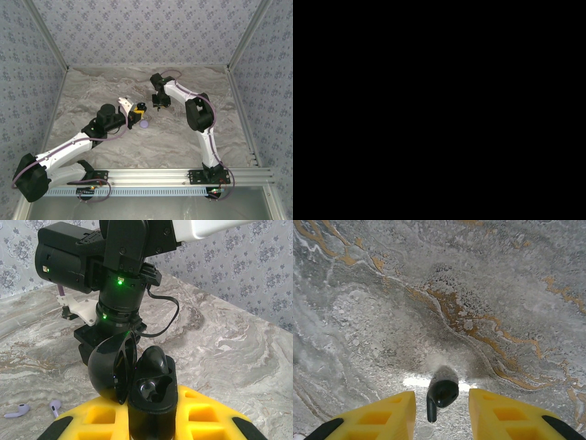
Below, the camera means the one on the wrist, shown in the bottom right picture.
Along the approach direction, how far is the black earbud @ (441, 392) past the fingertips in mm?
6
